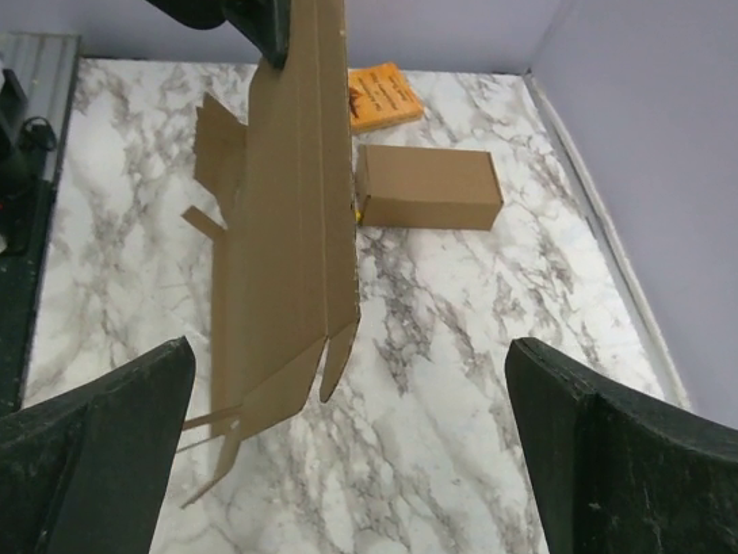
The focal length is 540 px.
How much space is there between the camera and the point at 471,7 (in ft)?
2.788

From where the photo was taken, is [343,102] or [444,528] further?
[444,528]

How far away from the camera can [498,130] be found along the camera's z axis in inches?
33.00

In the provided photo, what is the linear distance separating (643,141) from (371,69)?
409mm

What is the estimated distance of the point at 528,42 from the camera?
926mm

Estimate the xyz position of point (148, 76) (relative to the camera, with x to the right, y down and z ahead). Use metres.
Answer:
(-0.321, -0.291, 0.775)

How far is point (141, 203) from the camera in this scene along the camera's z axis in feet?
2.152

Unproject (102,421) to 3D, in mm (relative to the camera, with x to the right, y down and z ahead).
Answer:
(-49, 27, 98)

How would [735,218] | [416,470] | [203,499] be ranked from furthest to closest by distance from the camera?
[735,218]
[416,470]
[203,499]

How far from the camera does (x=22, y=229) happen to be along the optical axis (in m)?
0.603

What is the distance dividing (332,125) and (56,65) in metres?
0.715

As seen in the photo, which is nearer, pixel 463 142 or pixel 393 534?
pixel 393 534

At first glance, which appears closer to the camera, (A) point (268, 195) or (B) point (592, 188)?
(A) point (268, 195)

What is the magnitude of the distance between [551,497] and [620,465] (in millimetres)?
38

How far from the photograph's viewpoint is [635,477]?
0.080m

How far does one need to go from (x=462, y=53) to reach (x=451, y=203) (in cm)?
38.8

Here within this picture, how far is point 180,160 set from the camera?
70.3 cm

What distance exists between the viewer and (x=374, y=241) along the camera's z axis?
684 millimetres

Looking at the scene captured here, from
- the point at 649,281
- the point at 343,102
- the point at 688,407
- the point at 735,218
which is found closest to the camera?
the point at 343,102

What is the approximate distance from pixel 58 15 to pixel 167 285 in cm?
47.2

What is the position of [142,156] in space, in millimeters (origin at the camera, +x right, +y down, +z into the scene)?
(-294, -157, 695)

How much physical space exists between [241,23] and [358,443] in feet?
1.300

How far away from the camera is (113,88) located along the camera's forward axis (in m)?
0.750
